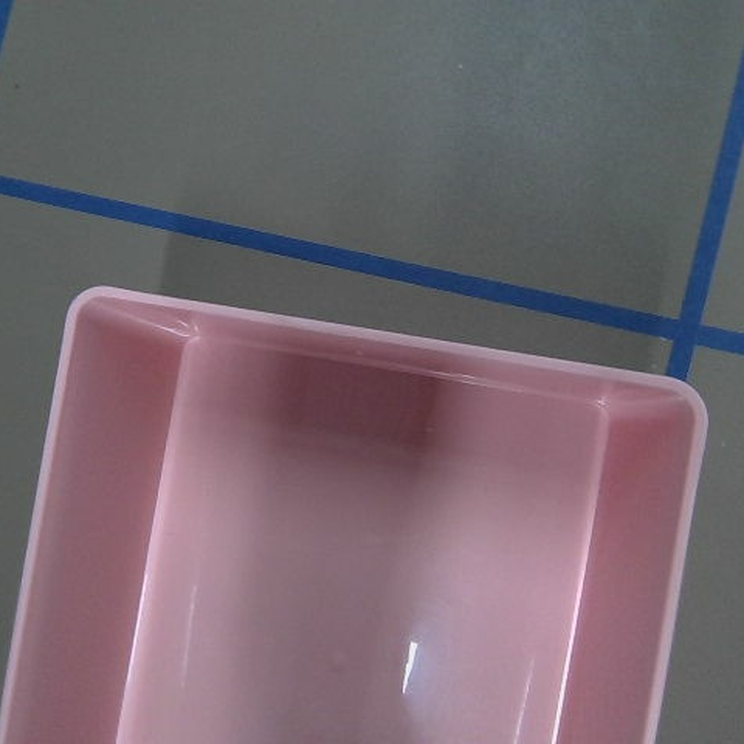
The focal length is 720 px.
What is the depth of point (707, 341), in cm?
35.1
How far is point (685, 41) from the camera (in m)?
0.356
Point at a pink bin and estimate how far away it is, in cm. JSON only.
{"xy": [312, 530], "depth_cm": 37.5}
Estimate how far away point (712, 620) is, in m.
0.347
